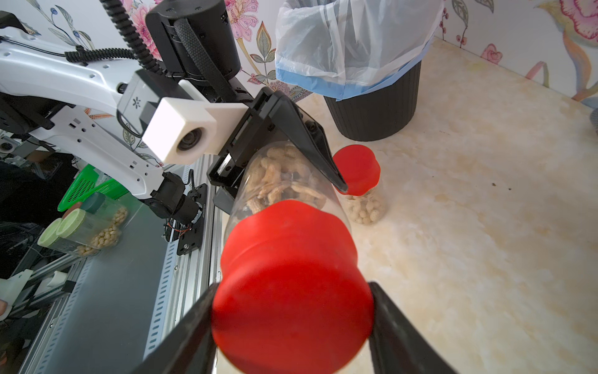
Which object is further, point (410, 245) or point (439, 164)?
point (439, 164)

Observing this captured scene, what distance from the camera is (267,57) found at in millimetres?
654

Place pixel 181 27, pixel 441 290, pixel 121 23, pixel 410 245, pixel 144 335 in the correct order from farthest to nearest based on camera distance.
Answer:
pixel 144 335 > pixel 410 245 > pixel 441 290 > pixel 181 27 > pixel 121 23

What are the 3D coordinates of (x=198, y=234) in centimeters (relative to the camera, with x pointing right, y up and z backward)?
(-23.9, -13.2, -53.5)

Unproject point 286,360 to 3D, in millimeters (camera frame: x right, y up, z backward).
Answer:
(-2, -63, -78)

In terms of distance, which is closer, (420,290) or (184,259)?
(420,290)

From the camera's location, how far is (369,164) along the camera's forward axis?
290 mm

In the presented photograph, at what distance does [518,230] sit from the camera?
0.933 feet

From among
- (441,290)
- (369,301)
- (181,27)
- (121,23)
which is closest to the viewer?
(369,301)

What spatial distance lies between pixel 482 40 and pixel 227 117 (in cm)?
60.0

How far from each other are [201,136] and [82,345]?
709mm

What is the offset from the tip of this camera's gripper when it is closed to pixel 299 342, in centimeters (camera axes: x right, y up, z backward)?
(0.2, -0.5, 1.9)

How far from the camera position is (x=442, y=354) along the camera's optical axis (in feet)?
0.827

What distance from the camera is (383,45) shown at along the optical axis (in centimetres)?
29.0

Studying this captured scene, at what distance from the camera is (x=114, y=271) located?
61.0 cm

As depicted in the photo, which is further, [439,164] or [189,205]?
[189,205]

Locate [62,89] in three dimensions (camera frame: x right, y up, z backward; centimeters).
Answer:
(-25.6, 9.3, -23.2)

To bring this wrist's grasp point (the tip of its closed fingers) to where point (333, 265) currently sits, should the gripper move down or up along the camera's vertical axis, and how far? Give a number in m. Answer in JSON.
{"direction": "up", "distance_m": 0.023}

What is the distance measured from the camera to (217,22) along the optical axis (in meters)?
0.178

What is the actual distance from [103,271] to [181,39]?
2.514 feet

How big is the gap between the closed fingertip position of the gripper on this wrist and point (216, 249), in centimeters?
44.9

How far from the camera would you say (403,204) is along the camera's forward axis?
1.210ft

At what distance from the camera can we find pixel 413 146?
0.424 m

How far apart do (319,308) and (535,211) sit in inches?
15.34

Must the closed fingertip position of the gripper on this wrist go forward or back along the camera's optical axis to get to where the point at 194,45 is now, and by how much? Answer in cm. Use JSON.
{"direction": "forward", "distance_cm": 7.4}

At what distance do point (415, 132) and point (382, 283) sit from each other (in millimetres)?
293

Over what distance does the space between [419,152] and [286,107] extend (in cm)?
35.5
